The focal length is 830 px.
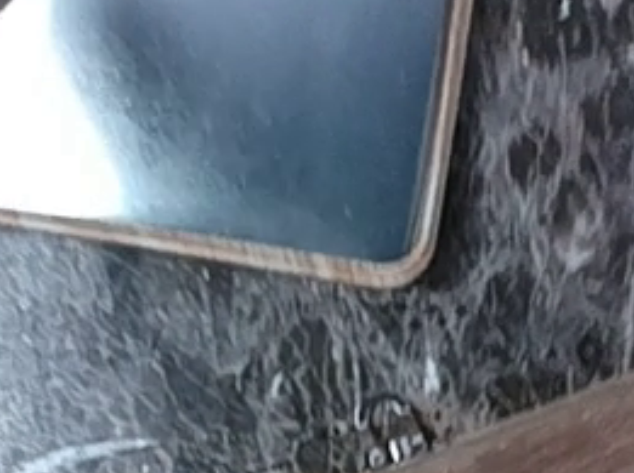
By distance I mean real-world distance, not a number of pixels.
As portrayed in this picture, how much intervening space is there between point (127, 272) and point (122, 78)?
2.16 inches

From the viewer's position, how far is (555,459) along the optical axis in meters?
0.187

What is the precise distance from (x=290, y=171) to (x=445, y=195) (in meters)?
0.042

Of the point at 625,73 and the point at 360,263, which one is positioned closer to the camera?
the point at 360,263

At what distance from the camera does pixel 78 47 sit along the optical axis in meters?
0.230

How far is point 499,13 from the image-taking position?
23.3 cm

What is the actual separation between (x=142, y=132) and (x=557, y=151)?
0.377 ft

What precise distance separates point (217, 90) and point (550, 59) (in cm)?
9.5

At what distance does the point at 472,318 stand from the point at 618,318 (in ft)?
0.135

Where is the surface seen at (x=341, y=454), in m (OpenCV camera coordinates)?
(0.006, 0.057, 0.212)

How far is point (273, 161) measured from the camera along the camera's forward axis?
0.223 m

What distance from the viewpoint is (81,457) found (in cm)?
21.2

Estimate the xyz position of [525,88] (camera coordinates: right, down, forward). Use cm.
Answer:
(5.9, -4.2, 22.8)

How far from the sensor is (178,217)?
222 millimetres

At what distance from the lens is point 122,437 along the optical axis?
21.3cm

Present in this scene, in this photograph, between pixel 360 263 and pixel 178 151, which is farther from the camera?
pixel 178 151

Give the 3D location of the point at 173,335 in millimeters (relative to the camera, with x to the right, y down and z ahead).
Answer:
(-38, 26, 217)

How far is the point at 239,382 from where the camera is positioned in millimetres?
215

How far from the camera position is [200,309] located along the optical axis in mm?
218

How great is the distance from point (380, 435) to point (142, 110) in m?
0.109
